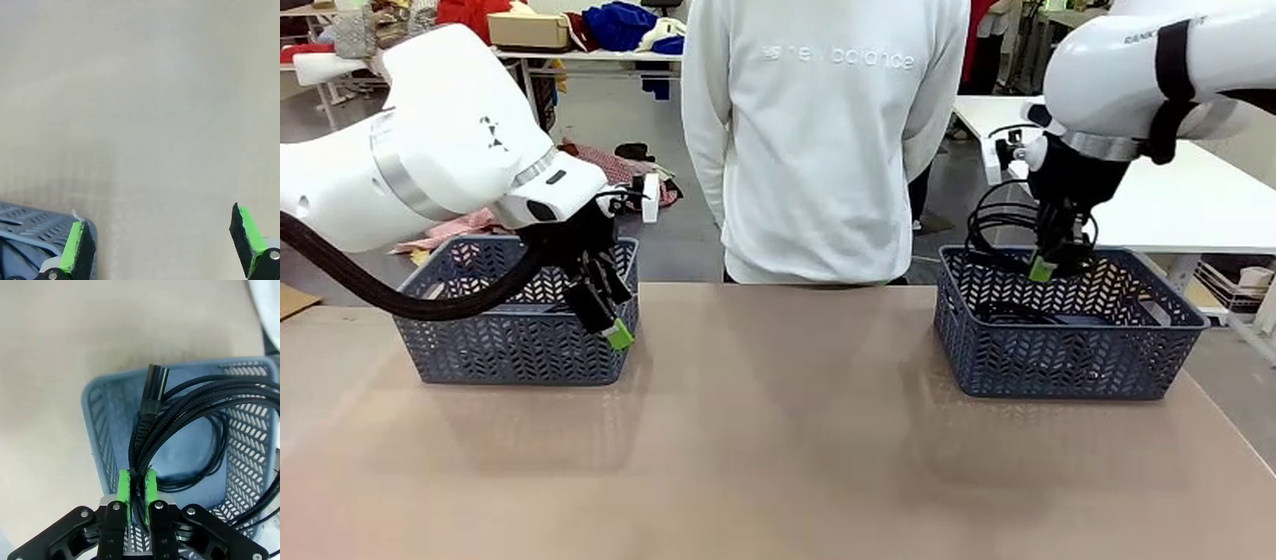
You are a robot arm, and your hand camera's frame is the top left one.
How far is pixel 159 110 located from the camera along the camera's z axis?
31.2cm

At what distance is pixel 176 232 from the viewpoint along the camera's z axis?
0.992 feet

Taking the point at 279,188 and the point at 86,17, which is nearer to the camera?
the point at 279,188

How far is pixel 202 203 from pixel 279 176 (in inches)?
4.09

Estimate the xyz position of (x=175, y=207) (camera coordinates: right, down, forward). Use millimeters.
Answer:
(41, 81, 304)

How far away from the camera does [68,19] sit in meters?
0.330

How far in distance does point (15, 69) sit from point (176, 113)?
232mm

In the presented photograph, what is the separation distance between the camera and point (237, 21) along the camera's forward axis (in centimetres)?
30.8

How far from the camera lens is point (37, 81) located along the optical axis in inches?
12.98

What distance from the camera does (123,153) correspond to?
0.313 metres

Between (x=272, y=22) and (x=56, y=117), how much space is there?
1.034 ft

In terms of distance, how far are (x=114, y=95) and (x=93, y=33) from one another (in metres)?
0.092

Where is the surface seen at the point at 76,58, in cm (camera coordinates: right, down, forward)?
(-8.4, -10.6, 32.6)

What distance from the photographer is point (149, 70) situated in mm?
316

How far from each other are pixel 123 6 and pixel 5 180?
28.3 centimetres

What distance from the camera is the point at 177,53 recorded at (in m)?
0.313

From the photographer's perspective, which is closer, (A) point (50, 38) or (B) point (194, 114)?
(B) point (194, 114)

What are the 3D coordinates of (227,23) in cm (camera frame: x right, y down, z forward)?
(11.2, -15.6, 30.9)

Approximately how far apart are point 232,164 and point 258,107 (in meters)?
0.078

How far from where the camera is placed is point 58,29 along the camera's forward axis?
33.1cm

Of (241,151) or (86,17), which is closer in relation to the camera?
(241,151)
